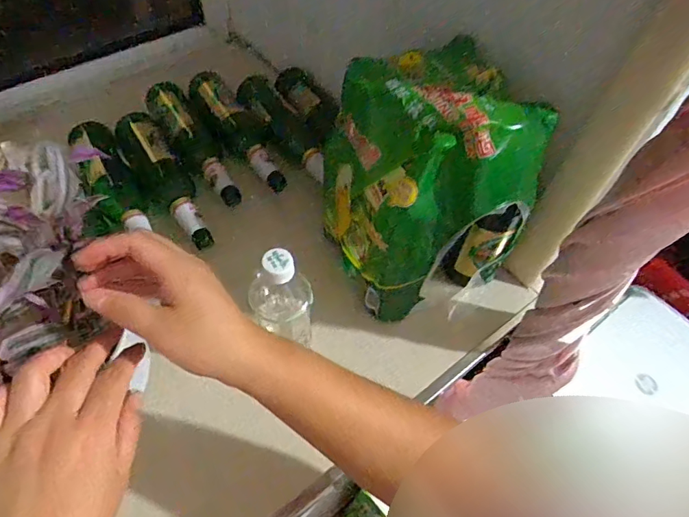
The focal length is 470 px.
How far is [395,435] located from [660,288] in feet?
2.841

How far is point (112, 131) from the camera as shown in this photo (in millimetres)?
743

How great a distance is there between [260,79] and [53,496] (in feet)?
2.433

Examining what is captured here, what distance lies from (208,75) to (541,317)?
0.695 metres

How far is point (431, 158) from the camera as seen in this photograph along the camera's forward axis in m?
0.476

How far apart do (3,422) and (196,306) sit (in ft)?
0.420

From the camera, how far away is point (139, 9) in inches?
36.18

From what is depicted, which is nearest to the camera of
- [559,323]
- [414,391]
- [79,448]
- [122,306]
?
[79,448]

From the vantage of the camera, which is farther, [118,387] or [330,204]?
[330,204]

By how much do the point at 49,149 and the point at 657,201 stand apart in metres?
0.441

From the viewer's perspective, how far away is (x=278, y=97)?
0.820m

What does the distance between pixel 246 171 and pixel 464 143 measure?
1.284 feet

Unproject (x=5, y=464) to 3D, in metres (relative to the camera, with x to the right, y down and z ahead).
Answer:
(-0.194, 0.118, 0.267)

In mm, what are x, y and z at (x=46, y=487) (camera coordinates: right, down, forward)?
(-169, 130, 266)

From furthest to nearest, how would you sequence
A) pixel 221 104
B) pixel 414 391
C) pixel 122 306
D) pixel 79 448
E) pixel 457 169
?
pixel 221 104 > pixel 414 391 > pixel 457 169 > pixel 122 306 > pixel 79 448

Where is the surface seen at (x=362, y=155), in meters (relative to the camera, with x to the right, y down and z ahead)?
(0.020, -0.113, 0.522)

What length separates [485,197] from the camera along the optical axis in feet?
1.606

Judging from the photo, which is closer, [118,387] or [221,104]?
[118,387]

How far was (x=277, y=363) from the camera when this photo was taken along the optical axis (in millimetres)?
336

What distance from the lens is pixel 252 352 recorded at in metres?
0.331

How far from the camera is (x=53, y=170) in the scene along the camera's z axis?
1.016 feet

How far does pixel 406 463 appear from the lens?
34.4 cm
